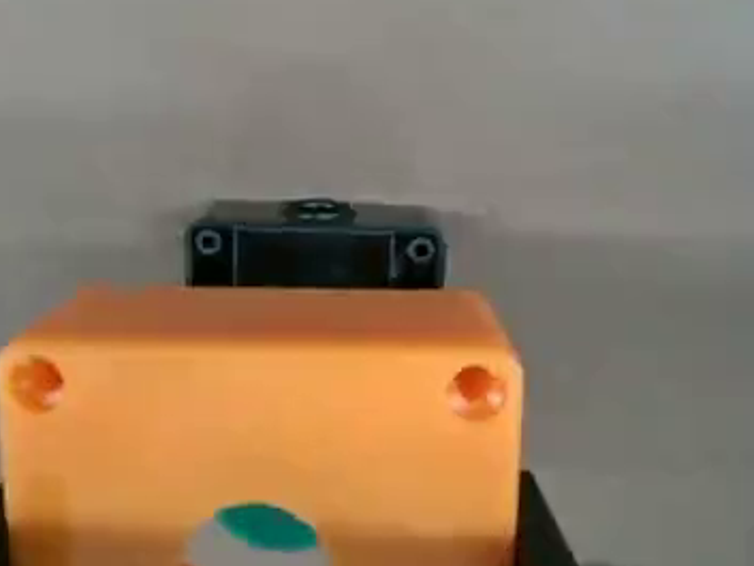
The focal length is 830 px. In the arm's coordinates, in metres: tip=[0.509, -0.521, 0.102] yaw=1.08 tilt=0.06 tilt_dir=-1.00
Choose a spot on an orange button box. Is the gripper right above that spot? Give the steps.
Orange button box: pixel (257, 500)
Where the gripper would land: (276, 489)
Offset right in the image ~ 0.000 m
Offset up in the image ~ 0.016 m
Image right, in the arm's axes = (cos(yaw), sin(yaw)) = (cos(1.08), sin(1.08)) = (0.471, 0.882)
Image up, in the arm's axes = (-sin(yaw), cos(yaw)) = (-0.882, 0.471)
Move = offset right * image right + offset up * image up = 0.000 * (0.471, 0.882) + 0.016 * (-0.882, 0.471) = (-0.014, 0.008) m
New position = tip + move = (0.509, -0.521) + (-0.014, 0.008) = (0.495, -0.513) m
Length of the move = sqrt((-0.014)**2 + 0.008**2) = 0.016 m
Lined up (within 0.02 m)? 0.016 < 0.02, so yes
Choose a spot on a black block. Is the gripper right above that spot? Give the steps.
Black block: pixel (315, 246)
Where the gripper would land: (276, 489)
Offset right in the image ~ 0.004 m
Offset up in the image ~ 0.031 m
Image right, in the arm's axes = (cos(yaw), sin(yaw)) = (cos(1.08), sin(1.08)) = (0.471, 0.882)
Image up, in the arm's axes = (-sin(yaw), cos(yaw)) = (-0.882, 0.471)
Move = offset right * image right + offset up * image up = 0.004 * (0.471, 0.882) + 0.031 * (-0.882, 0.471) = (-0.025, 0.018) m
New position = tip + move = (0.509, -0.521) + (-0.025, 0.018) = (0.484, -0.503) m
Length of the move = sqrt((-0.025)**2 + 0.018**2) = 0.031 m
Lined up (within 0.02 m)? 0.031 >= 0.02, so no
